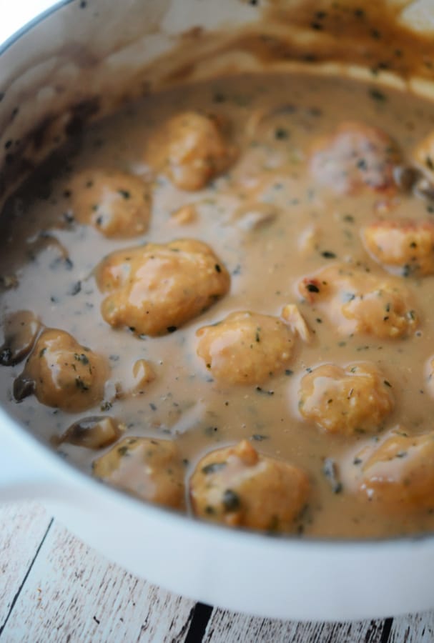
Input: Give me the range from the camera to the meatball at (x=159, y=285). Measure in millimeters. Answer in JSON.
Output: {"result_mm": 427}
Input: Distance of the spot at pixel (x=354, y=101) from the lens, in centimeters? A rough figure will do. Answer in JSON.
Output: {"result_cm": 52}
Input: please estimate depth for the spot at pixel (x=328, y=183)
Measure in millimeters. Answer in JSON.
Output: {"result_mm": 484}
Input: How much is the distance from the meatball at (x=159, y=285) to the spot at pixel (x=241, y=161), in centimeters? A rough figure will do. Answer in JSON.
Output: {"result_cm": 9}
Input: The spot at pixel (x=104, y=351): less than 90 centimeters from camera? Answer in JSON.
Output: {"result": true}
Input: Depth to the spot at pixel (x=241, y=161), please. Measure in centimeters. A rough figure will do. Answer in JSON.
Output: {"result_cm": 50}
